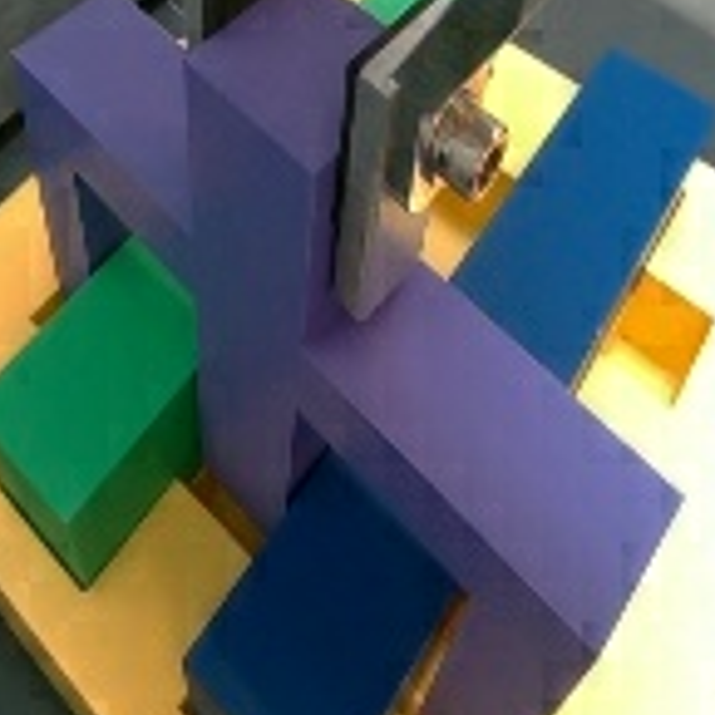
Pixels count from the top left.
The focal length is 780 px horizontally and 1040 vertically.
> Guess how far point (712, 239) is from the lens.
Around 26.4 cm
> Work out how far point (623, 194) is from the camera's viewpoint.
Around 23.0 cm
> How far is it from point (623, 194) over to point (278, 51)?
Around 13.2 cm
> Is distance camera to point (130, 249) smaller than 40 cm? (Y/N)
Y
